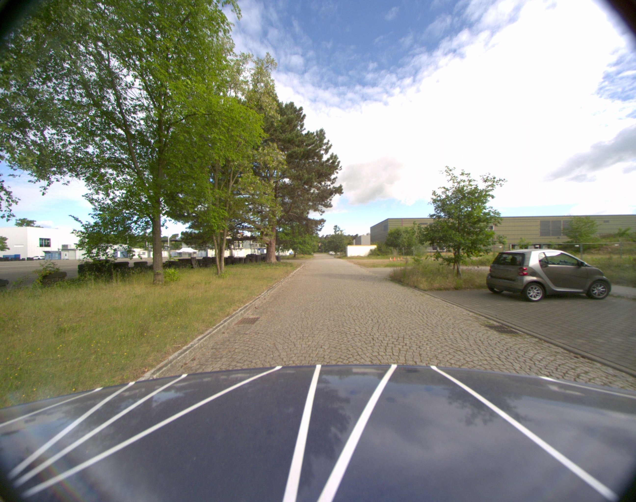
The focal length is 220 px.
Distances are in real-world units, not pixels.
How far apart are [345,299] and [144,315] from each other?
5.70 m

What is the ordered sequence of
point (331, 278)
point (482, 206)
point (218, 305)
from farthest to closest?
point (331, 278)
point (482, 206)
point (218, 305)

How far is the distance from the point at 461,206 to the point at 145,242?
13.2m

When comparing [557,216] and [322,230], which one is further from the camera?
[557,216]

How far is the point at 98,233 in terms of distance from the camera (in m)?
9.72

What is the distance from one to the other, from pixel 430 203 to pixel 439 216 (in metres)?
1.15

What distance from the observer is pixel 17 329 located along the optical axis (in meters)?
4.10

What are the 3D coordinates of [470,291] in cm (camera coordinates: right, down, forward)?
(606, 154, 894)

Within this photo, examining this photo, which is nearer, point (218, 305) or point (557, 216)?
point (218, 305)

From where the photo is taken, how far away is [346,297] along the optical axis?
8.14 m

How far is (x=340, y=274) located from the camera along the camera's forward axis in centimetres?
1588

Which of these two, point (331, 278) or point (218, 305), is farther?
point (331, 278)

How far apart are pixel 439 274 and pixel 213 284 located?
11.6m

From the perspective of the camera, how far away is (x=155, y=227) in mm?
8140

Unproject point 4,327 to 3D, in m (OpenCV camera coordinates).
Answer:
(-5.84, 1.38, 4.14)

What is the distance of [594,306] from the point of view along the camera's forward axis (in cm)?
643

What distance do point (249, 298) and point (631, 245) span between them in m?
70.9

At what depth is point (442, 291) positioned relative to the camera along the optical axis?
9.00 metres

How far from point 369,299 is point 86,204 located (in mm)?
12402

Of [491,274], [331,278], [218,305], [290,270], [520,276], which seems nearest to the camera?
[218,305]

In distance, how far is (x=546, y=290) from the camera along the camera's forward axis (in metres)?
6.59

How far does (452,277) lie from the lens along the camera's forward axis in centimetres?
1043

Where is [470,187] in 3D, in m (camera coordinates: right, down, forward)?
(6.79, -2.96, 10.05)
